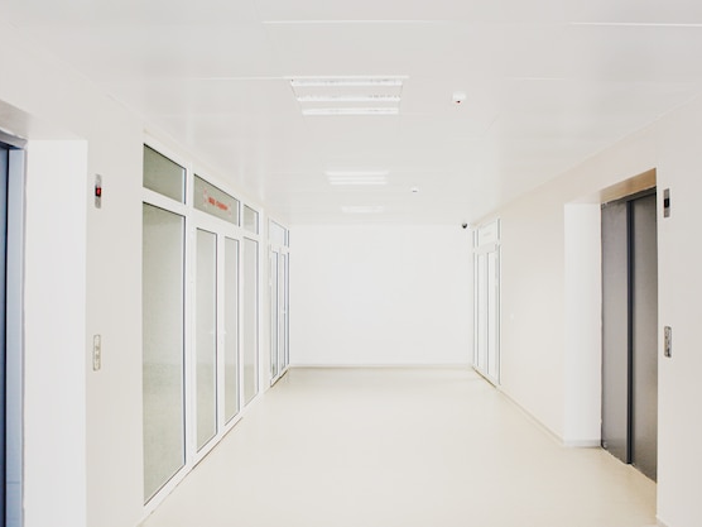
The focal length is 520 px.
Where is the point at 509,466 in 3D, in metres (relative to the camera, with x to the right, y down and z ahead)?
(1.53, 1.96, 5.03)

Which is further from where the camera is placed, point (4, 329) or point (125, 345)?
point (125, 345)

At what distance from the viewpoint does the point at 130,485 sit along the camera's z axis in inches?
141

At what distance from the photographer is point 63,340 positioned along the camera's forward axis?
293 centimetres

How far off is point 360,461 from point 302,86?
3690 millimetres

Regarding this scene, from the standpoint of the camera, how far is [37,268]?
9.69 ft

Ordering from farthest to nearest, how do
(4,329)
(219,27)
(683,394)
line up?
(683,394) > (4,329) > (219,27)

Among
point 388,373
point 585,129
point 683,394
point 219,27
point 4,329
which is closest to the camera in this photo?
point 219,27

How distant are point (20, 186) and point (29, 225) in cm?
22

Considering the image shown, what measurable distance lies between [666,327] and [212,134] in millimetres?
3705

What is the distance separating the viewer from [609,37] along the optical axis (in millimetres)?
2444

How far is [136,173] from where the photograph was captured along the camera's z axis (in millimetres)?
3634

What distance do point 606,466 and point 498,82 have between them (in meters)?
3.94

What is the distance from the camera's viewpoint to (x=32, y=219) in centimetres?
295

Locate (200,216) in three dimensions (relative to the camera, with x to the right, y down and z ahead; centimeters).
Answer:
(-149, -46, 522)

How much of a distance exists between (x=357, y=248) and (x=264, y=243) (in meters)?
3.37

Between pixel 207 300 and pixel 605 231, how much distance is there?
14.1 ft

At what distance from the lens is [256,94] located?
3310 millimetres

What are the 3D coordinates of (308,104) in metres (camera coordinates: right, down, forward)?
(-0.28, -1.06, 3.52)

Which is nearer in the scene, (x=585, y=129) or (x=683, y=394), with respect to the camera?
(x=683, y=394)

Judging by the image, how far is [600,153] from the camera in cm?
477

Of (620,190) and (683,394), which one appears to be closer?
(683,394)

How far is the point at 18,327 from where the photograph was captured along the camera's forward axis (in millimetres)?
2908
